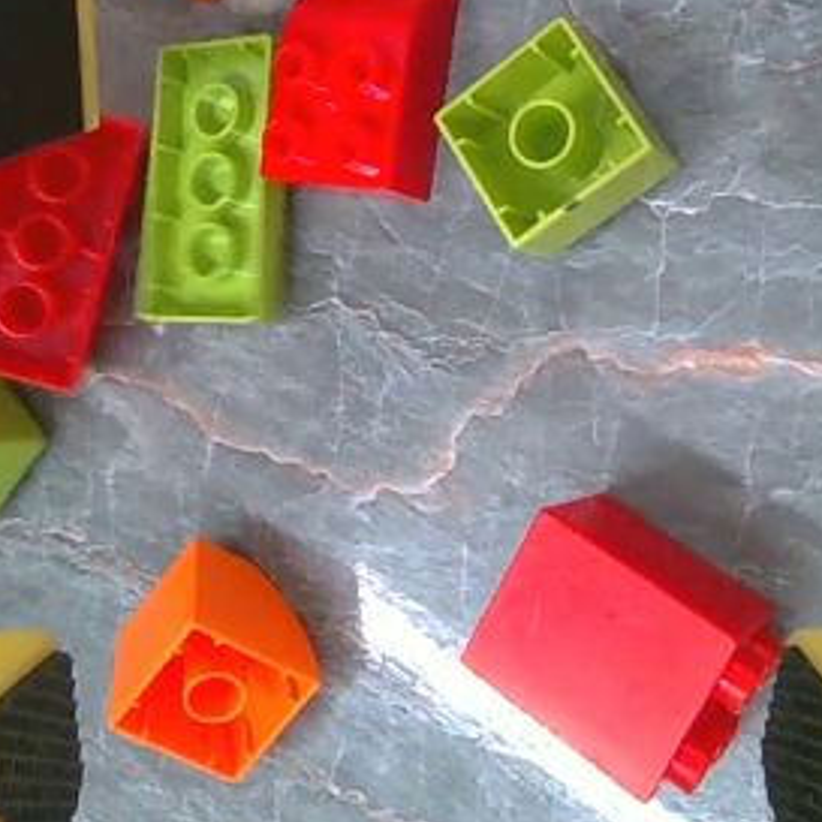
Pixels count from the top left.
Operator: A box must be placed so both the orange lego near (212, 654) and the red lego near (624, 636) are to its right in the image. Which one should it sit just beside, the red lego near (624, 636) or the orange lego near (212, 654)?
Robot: the orange lego
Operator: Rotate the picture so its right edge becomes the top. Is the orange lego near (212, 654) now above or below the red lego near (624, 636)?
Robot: below
